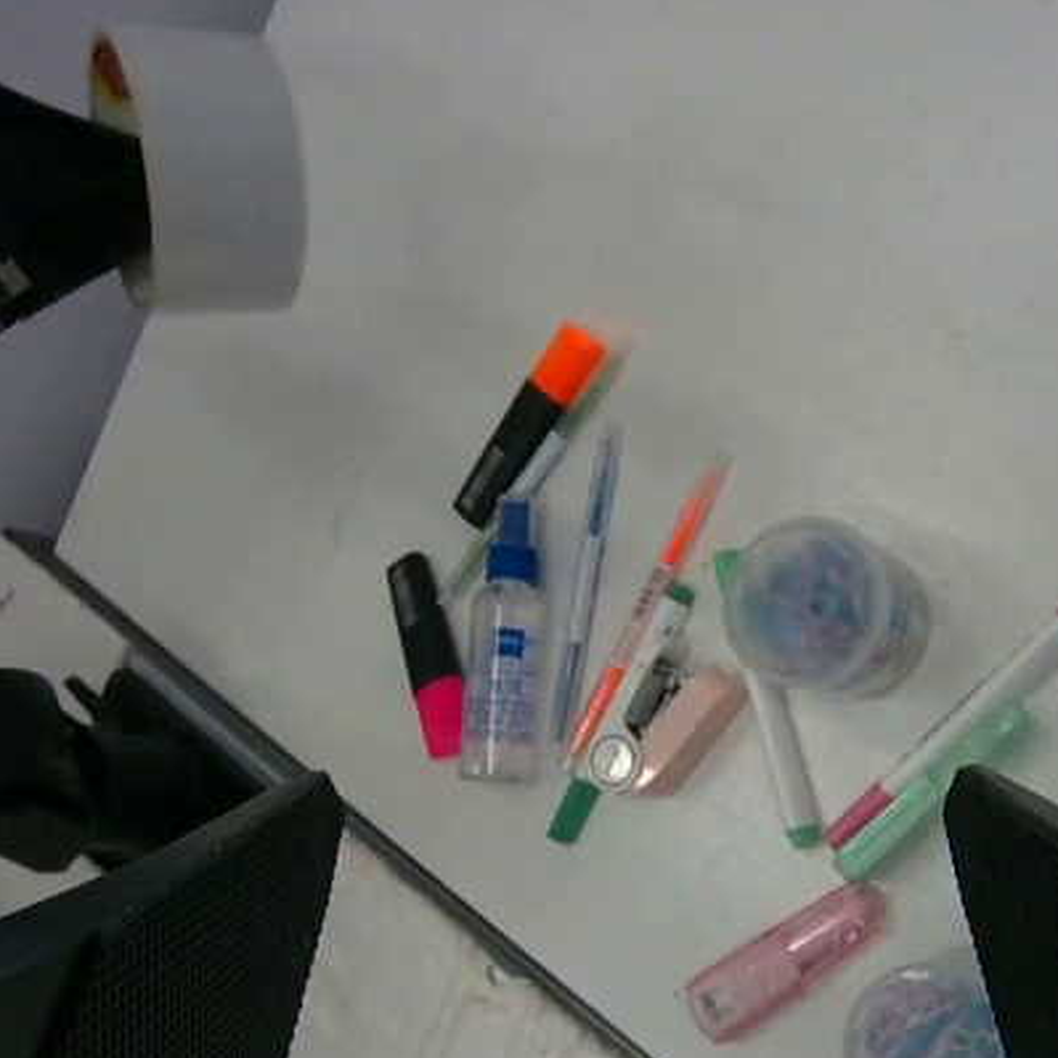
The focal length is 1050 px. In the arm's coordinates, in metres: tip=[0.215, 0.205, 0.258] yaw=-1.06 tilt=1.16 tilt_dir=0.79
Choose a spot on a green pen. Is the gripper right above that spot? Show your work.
Green pen: pixel (1006, 730)
Spot straight below the gripper: (1035, 814)
Error right in the picture ~ -0.005 m
Error up in the picture ~ 0.027 m
Picture right, in the arm's axes = (cos(yaw), sin(yaw)) = (cos(-1.06), sin(-1.06)) = (0.489, -0.872)
Picture up, in the arm's axes = (-sin(yaw), cos(yaw)) = (0.872, 0.489)
Move = error right * picture right + error up * picture up = -0.005 * (0.489, -0.872) + 0.027 * (0.872, 0.489) = (0.021, 0.018) m
Goal = tip + move = (0.215, 0.205) + (0.021, 0.018) = (0.236, 0.223) m
Distance to move = sqrt(0.021**2 + 0.018**2) = 0.028 m
Lined up (within 0.02 m)? 0.028 >= 0.02, so no
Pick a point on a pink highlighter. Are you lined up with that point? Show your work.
Pink highlighter: pixel (786, 958)
Spot straight below the gripper: (1035, 814)
Error right in the picture ~ -0.090 m
Error up in the picture ~ -0.050 m
Picture right, in the arm's axes = (cos(yaw), sin(yaw)) = (cos(-1.06), sin(-1.06)) = (0.489, -0.872)
Picture up, in the arm's axes = (-sin(yaw), cos(yaw)) = (0.872, 0.489)
Move = error right * picture right + error up * picture up = -0.090 * (0.489, -0.872) + (-0.050) * (0.872, 0.489) = (-0.088, 0.054) m
Goal = tip + move = (0.215, 0.205) + (-0.088, 0.054) = (0.127, 0.259) m
Distance to move = sqrt((-0.088)**2 + 0.054**2) = 0.103 m
Lined up (within 0.02 m)? 0.103 >= 0.02, so no
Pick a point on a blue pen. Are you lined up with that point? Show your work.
Blue pen: pixel (605, 473)
Spot straight below the gripper: (1035, 814)
Error right in the picture ~ -0.173 m
Error up in the picture ~ 0.153 m
Picture right, in the arm's axes = (cos(yaw), sin(yaw)) = (cos(-1.06), sin(-1.06)) = (0.489, -0.872)
Picture up, in the arm's axes = (-sin(yaw), cos(yaw)) = (0.872, 0.489)
Move = error right * picture right + error up * picture up = -0.173 * (0.489, -0.872) + 0.153 * (0.872, 0.489) = (0.049, 0.226) m
Goal = tip + move = (0.215, 0.205) + (0.049, 0.226) = (0.264, 0.431) m
Distance to move = sqrt(0.049**2 + 0.226**2) = 0.231 m
Lined up (within 0.02 m)? 0.231 >= 0.02, so no
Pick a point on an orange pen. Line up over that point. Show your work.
Orange pen: pixel (704, 494)
Spot straight below the gripper: (1035, 814)
Error right in the picture ~ -0.124 m
Error up in the picture ~ 0.135 m
Picture right, in the arm's axes = (cos(yaw), sin(yaw)) = (cos(-1.06), sin(-1.06)) = (0.489, -0.872)
Picture up, in the arm's axes = (-sin(yaw), cos(yaw)) = (0.872, 0.489)
Move = error right * picture right + error up * picture up = -0.124 * (0.489, -0.872) + 0.135 * (0.872, 0.489) = (0.057, 0.174) m
Goal = tip + move = (0.215, 0.205) + (0.057, 0.174) = (0.272, 0.379) m
Distance to move = sqrt(0.057**2 + 0.174**2) = 0.183 m
Lined up before the move (within 0.02 m)? 0.183 >= 0.02, so no
